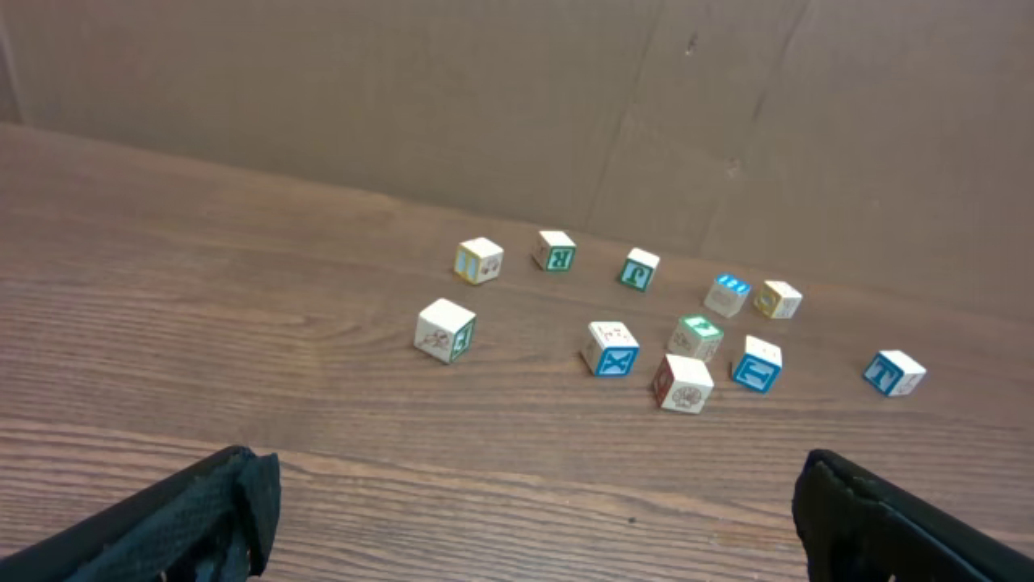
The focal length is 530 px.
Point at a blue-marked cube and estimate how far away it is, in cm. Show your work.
Position in the image: (760, 366)
Endpoints: (746, 386), (768, 343)
Size in pixels = √((768 - 746)² + (386 - 343)²) = 48 px
Actual size ≈ 4.0 cm
Distance from the camera = focal length × actual size / size in pixels = 530 × 4.0 / 48 = 44.2 cm
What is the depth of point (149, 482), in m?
0.25
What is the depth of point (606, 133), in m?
0.58
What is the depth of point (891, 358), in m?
0.47
